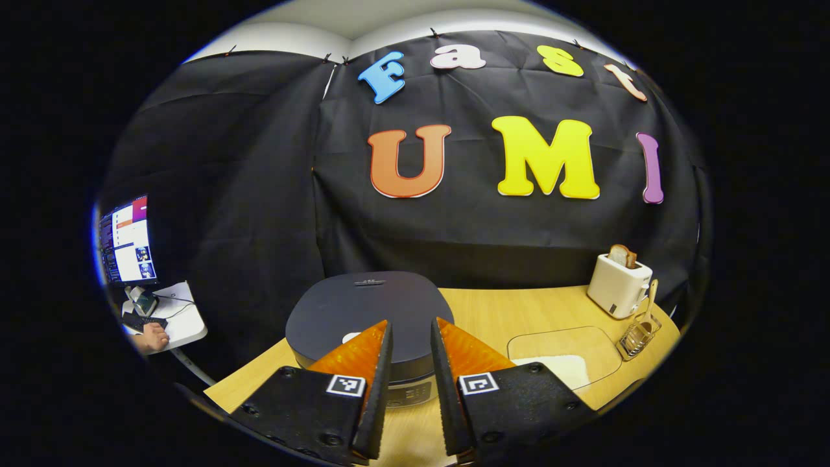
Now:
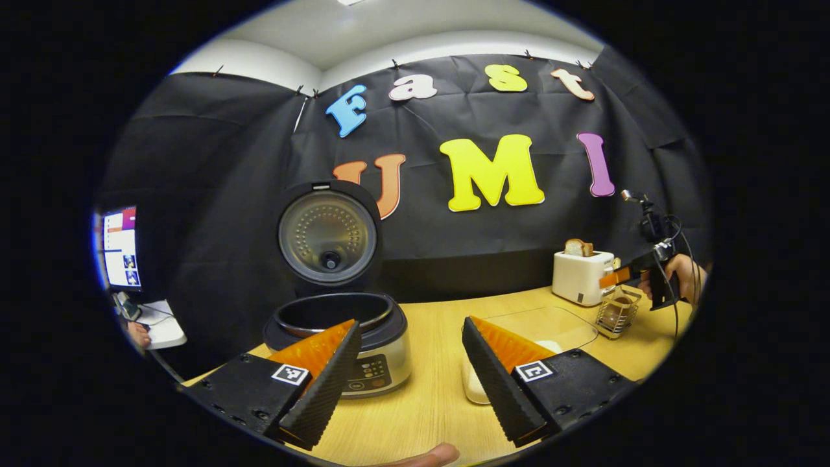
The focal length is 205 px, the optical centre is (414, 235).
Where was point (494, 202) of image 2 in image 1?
[547, 191]
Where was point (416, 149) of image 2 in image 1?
[464, 121]
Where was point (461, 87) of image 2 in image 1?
[512, 62]
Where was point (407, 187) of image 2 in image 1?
[452, 162]
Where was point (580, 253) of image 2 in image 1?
[624, 262]
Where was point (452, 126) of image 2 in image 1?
[505, 100]
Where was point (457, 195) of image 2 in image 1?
[508, 177]
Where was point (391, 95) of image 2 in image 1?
[433, 62]
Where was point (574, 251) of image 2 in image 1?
[618, 258]
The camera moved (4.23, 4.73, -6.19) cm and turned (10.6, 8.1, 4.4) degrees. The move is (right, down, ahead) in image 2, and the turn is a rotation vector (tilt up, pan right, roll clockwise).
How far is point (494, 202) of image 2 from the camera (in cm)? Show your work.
Same point in image 1: (547, 191)
Lens distortion: too large to triangulate
Depth ≈ 62.0 cm
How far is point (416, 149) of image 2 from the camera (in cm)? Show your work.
Same point in image 1: (464, 121)
Lens distortion: too large to triangulate
Depth ≈ 70.7 cm
